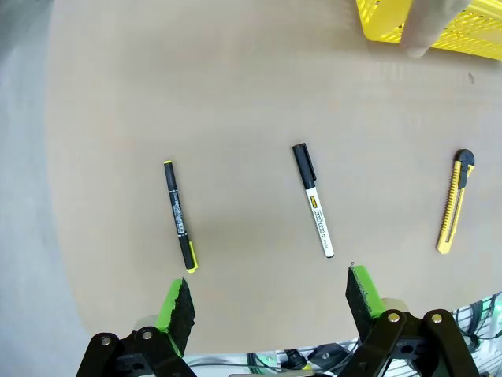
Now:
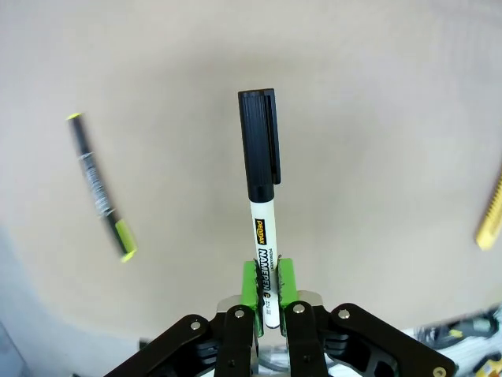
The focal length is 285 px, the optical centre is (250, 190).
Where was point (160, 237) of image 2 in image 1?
[222, 253]
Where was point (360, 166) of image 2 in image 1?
[354, 200]
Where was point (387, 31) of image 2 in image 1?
[368, 119]
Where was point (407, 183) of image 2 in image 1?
[384, 210]
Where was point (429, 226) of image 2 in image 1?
[401, 239]
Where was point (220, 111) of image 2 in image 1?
[273, 167]
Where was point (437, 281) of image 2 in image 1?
[413, 280]
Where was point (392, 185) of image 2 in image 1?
[374, 212]
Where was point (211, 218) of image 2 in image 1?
[262, 237]
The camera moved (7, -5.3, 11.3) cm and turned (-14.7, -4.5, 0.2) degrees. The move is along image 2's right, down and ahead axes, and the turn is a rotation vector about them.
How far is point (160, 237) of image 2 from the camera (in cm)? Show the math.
In image 1: (222, 253)
Lens distortion: small
Corrected for the turn = (222, 253) rotated by (14.7, 4.5, -0.2) degrees = (245, 179)
Parallax in x = 245 - 160 = 85 px
Pixels from centre = 245 - 250 = -5 px
Depth = (focal length * move right - pixels from centre * move ahead) / parallax = (285 * 7 - (-5) * 11.3) / 85 = (1995 - (-56.5)) / 85 = 2051.5 / 85 = 24.1 cm
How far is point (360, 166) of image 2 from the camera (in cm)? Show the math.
In image 1: (354, 200)
Lens distortion: too large to triangulate
Estimated depth: about 19.5 cm
